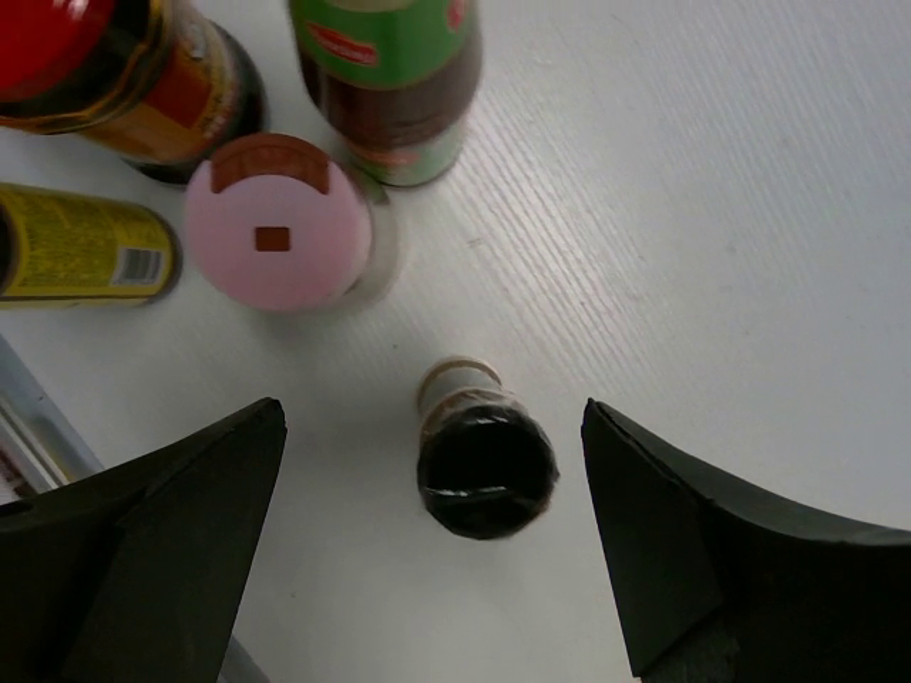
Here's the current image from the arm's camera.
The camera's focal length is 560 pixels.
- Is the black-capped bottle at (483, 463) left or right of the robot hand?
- Confirmed: right.
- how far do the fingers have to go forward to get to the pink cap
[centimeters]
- 3.2 centimeters more.
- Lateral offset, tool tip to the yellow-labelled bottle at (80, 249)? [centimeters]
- From here, 11.3 centimeters to the left.
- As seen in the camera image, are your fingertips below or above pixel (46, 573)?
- The fingertips appear above pixel (46, 573) in the camera image.
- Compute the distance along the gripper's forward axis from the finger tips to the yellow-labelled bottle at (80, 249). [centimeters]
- Something like 5.3 centimeters.
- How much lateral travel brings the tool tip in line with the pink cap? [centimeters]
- About 4.1 centimeters to the left.
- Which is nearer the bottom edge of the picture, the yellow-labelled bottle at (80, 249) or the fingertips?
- The fingertips are nearer the bottom of the picture than the yellow-labelled bottle at (80, 249).
